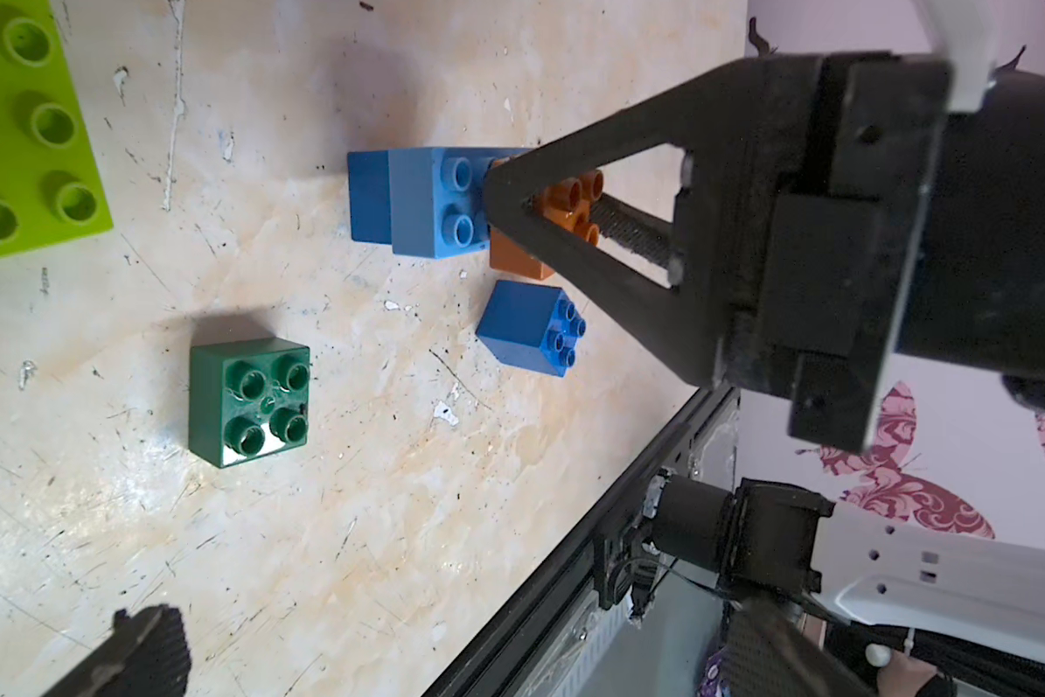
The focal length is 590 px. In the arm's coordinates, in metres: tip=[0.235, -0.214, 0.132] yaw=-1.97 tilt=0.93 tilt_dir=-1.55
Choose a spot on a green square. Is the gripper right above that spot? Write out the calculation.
Green square: at (247, 420)
Where the gripper would land: (128, 458)
Gap right in the image ≈ 0.027 m
Gap up in the image ≈ 0.009 m
Image right, in the arm's axes = (cos(yaw), sin(yaw)) = (cos(-1.97), sin(-1.97)) = (-0.389, -0.921)
Image up, in the arm's axes = (-sin(yaw), cos(yaw)) = (0.921, -0.389)
Move = gap right × image right + gap up × image up = 0.027 × (-0.389, -0.921) + 0.009 × (0.921, -0.389) = (-0.002, -0.028) m
New position = tip + move = (0.235, -0.214) + (-0.002, -0.028) = (0.233, -0.242) m
Distance to move = √((-0.002)² + (-0.028)²) = 0.028 m
Lined up (within 0.02 m)? 0.028 ≥ 0.02, so no
